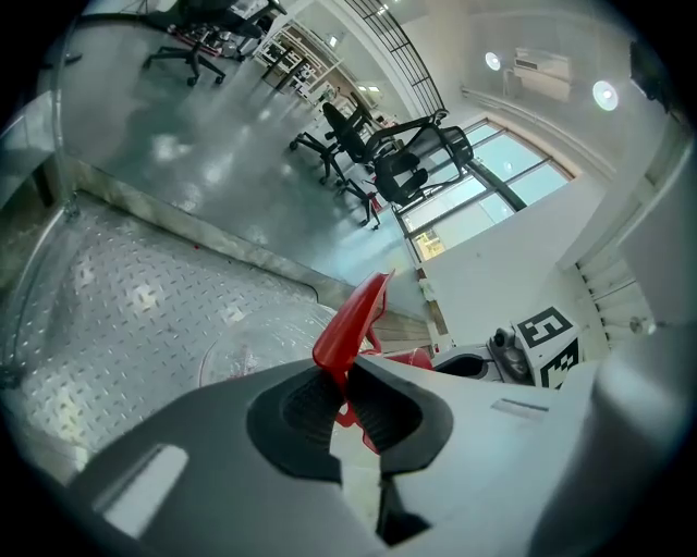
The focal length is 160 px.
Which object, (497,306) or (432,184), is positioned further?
(497,306)

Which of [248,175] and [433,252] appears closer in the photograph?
[248,175]

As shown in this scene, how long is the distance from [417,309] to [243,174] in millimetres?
2138

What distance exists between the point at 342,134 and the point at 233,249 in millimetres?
1155

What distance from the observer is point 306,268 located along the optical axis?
27.85 inches

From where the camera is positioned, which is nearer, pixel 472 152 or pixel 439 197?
pixel 472 152

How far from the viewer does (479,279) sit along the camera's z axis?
2385mm

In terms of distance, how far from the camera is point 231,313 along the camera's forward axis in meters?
0.471

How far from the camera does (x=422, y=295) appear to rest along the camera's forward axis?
2651mm

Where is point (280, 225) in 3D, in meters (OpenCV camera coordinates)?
(-0.288, -0.218, 0.679)

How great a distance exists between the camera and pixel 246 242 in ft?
1.695

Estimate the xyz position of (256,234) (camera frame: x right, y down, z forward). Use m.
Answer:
(-0.332, -0.151, 0.557)

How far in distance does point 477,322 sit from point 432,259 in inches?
56.38

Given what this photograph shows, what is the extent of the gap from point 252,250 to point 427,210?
4344 mm

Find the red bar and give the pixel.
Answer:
[354, 321]

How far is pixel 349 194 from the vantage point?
1.724m

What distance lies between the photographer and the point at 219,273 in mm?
488

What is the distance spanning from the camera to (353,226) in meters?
1.368
